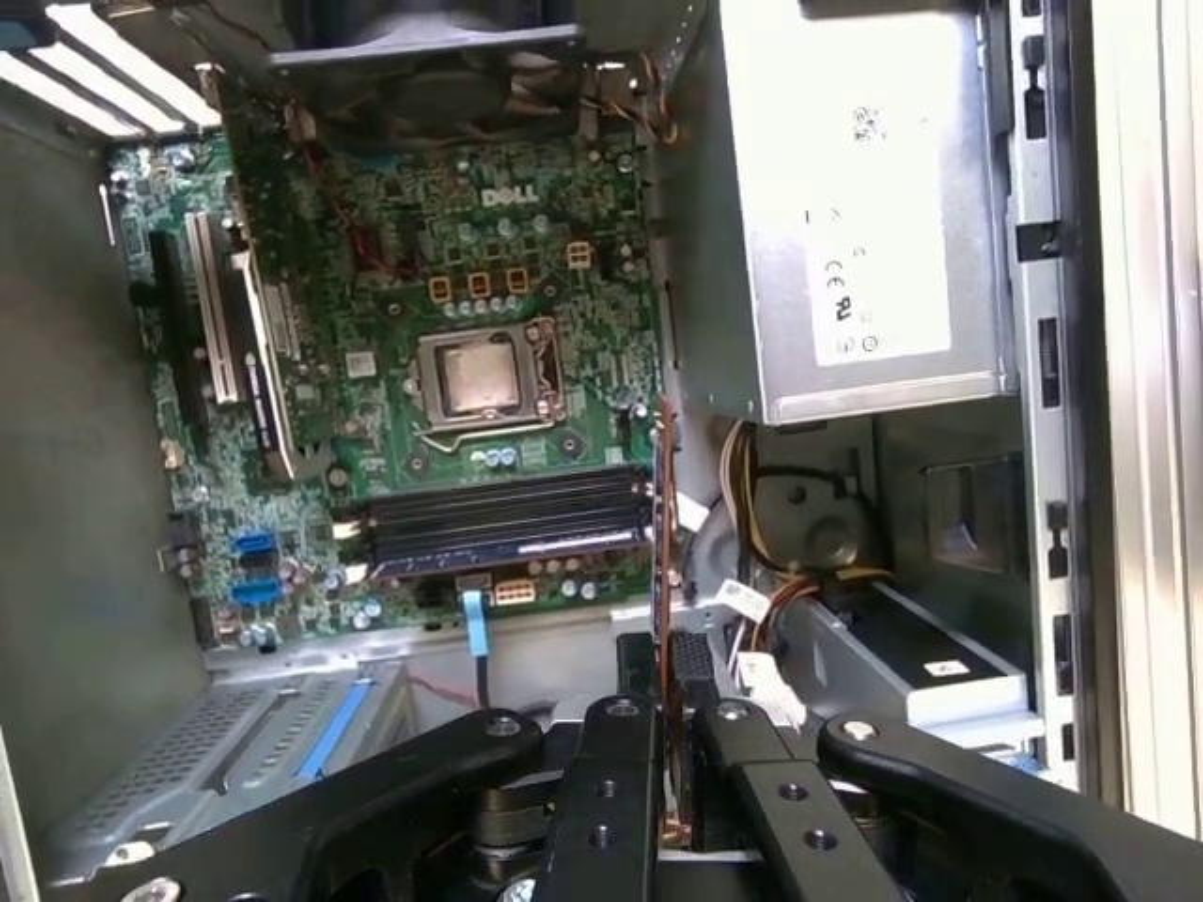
If someone who confuses left with right were asked to point at the object on the left here, which would they point at, the processor socket at (485, 380) or the white label at (874, 224)?
=> The white label
A time-of-flight sensor at the camera times light round trips. Which gives the longer round trip: the processor socket at (485, 380) or the white label at (874, 224)?
=> The processor socket
If something were placed exactly halfway between the white label at (874, 224) and the processor socket at (485, 380), would it appear to the left of the white label at (874, 224)?
=> Yes
Reading the image line by line, starting at the top like a page of text, which of the white label at (874, 224) or the processor socket at (485, 380) comes later?
=> The processor socket
